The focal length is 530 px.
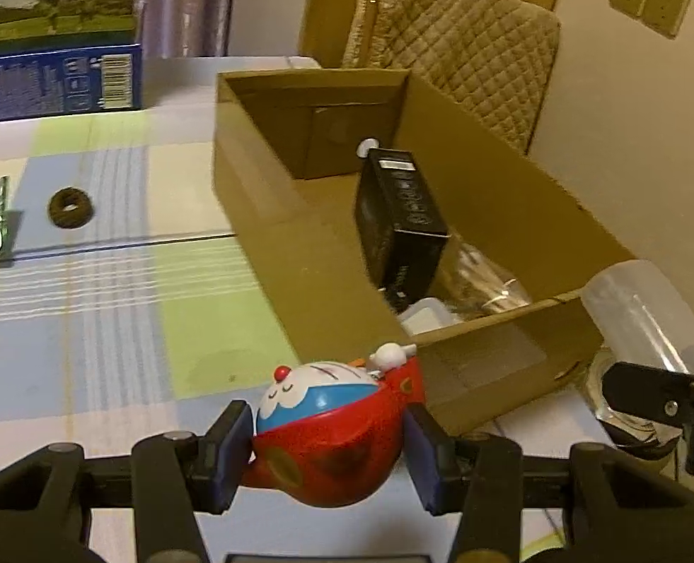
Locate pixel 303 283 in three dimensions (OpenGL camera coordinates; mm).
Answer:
(-29, -1, -347)

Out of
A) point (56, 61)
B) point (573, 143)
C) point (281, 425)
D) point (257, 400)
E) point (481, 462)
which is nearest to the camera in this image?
point (481, 462)

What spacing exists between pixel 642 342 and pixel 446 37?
802 millimetres

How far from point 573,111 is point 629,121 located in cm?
14.4

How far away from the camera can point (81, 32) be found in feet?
1.742

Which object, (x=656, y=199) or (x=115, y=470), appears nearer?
(x=115, y=470)

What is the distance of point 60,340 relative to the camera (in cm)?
35.9

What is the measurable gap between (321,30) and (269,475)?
84.7 cm

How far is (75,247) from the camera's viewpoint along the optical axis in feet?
1.421

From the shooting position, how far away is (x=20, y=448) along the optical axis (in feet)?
0.940

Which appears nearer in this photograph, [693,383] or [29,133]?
[693,383]

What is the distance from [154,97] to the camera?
2.166 ft

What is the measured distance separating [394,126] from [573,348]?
333mm

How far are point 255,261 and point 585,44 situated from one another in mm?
811

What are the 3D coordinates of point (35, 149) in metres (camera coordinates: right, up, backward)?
(-0.364, 0.156, -0.528)

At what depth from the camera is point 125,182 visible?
0.514 m

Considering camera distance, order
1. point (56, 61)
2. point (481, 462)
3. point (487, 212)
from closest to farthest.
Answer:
1. point (481, 462)
2. point (487, 212)
3. point (56, 61)

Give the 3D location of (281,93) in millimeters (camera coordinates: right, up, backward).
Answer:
(-62, 181, -484)

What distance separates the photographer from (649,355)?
18.1 cm

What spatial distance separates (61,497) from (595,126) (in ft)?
3.335

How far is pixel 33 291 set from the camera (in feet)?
1.273

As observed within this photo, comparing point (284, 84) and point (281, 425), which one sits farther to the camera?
point (284, 84)

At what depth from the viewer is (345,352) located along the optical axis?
310 mm
